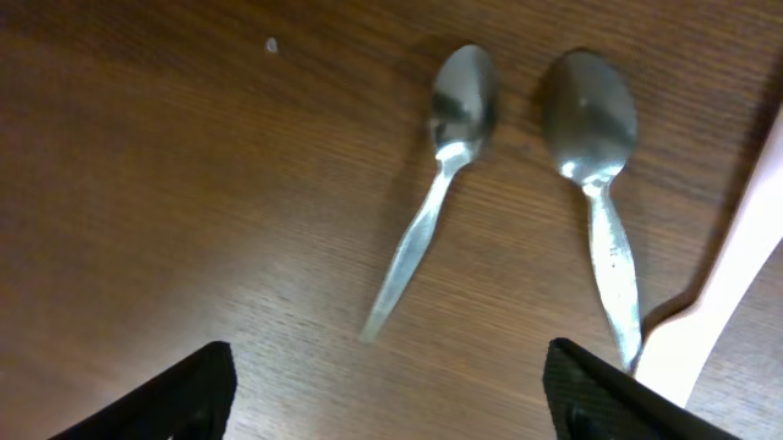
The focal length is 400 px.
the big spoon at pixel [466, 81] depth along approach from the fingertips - 7.7 cm.
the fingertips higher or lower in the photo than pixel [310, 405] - Higher.
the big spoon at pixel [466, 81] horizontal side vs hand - Right.
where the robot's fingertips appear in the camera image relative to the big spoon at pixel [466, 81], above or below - Below.
